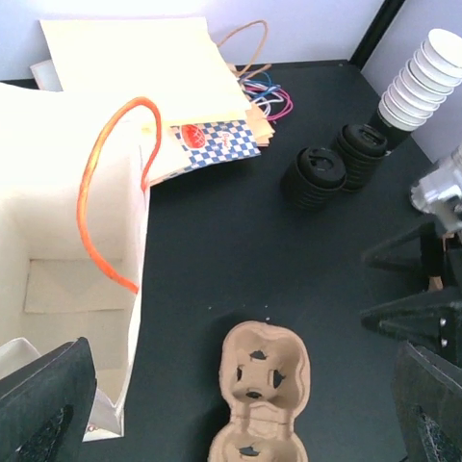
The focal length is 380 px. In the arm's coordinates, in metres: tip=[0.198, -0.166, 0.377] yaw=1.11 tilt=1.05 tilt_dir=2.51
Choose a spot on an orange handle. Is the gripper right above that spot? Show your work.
Orange handle: at (92, 166)
Spot straight below the gripper: (142, 448)
Offset right in the image ≈ -0.053 m
Offset up in the image ≈ 0.071 m
Image right, in the arm's axes = (cos(yaw), sin(yaw)) = (cos(1.11), sin(1.11)) = (0.445, 0.896)
Image up, in the arm's axes = (-sin(yaw), cos(yaw)) = (-0.896, 0.445)
Move = offset right × image right + offset up × image up = -0.053 × (0.445, 0.896) + 0.071 × (-0.896, 0.445) = (-0.087, -0.016) m
Target = tip + move = (0.198, -0.166) + (-0.087, -0.016) = (0.111, -0.182) m
Distance to move = √((-0.087)² + (-0.016)²) = 0.088 m
Lined up (within 0.02 m)? 0.088 ≥ 0.02, so no
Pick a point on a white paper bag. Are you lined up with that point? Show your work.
White paper bag: at (20, 289)
Spot straight below the gripper: (142, 448)
Offset right in the image ≈ -0.156 m
Offset up in the image ≈ 0.145 m
Image right, in the arm's axes = (cos(yaw), sin(yaw)) = (cos(1.11), sin(1.11)) = (0.445, 0.896)
Image up, in the arm's axes = (-sin(yaw), cos(yaw)) = (-0.896, 0.445)
Move = offset right × image right + offset up × image up = -0.156 × (0.445, 0.896) + 0.145 × (-0.896, 0.445) = (-0.199, -0.075) m
Target = tip + move = (0.198, -0.166) + (-0.199, -0.075) = (-0.001, -0.241) m
Distance to move = √((-0.199)² + (-0.075)²) = 0.213 m
Lined up (within 0.02 m)? 0.213 ≥ 0.02, so no
